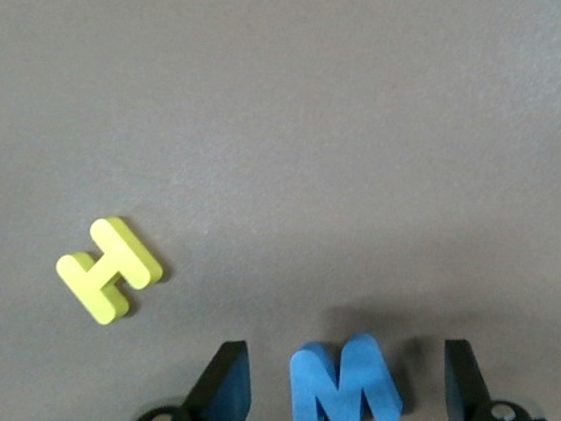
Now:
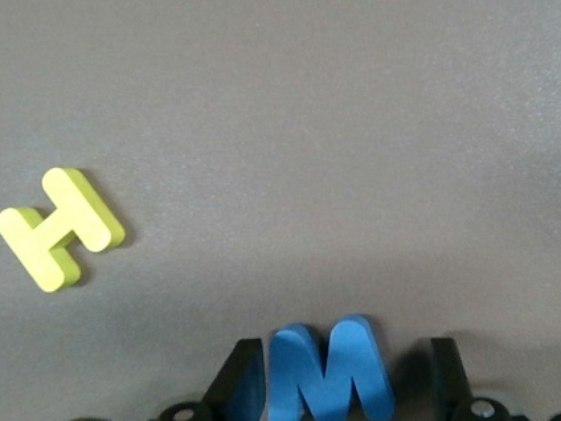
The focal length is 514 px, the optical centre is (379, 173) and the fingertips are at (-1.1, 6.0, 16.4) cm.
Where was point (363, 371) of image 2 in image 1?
[372, 381]
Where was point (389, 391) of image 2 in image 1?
[396, 396]
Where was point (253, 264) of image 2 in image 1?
[273, 291]
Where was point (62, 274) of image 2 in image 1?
[114, 308]
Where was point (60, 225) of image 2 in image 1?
[108, 268]
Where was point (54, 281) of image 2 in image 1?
[108, 314]
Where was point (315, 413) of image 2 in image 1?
[332, 419]
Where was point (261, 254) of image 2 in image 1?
[278, 283]
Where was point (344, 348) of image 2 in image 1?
[355, 361]
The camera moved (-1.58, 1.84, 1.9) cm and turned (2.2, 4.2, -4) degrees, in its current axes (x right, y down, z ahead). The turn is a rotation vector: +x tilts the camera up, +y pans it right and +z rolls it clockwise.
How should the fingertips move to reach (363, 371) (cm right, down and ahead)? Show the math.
Same point in image 1: (372, 381)
Lens distortion: small
With the camera's turn undone = (372, 381) rotated by (-2.2, -4.2, 4) degrees = (318, 403)
Parallax in x = 318 - 363 = -45 px
Pixels from centre = 318 - 379 = -61 px
Depth = (focal length * move right - pixels from centre * move ahead) / parallax = (514 * (-1.58) - (-61) * 1.9) / (-45) = (-812.12 - (-115.9)) / (-45) = -696.22 / (-45) = 15.5 cm
Right of the camera = (x - centre x) * depth / focal length = (363 - 379) * 15.5 / 514 = -0.5 cm
Down from the camera = (y - centre y) * depth / focal length = (371 - 173) * 15.5 / 514 = 6.0 cm
From the fingertips = (right, down, depth) - fingertips = (-0.5, 6.0, 15.5) - (-1.1, 6.0, 16.4) = (0.6, 0.0, -0.9) cm
Between the fingers? yes
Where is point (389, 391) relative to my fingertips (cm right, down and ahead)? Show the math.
Same point in image 1: (396, 396)
Lens distortion: small
With the camera's turn undone = (396, 396) rotated by (-2.2, -4.2, 4) degrees = (342, 420)
Parallax in x = 342 - 389 = -47 px
Pixels from centre = 342 - 379 = -37 px
Depth = (focal length * move right - pixels from centre * move ahead) / parallax = (514 * (-1.58) - (-37) * 1.9) / (-47) = (-812.12 - (-70.3)) / (-47) = -741.82 / (-47) = 15.8 cm
Right of the camera = (x - centre x) * depth / focal length = (389 - 379) * 15.8 / 514 = 0.3 cm
Down from the camera = (y - centre y) * depth / focal length = (391 - 173) * 15.8 / 514 = 6.7 cm
From the fingertips = (right, down, depth) - fingertips = (0.3, 6.7, 15.8) - (-1.1, 6.0, 16.4) = (1.4, 0.7, -0.6) cm
Between the fingers? yes
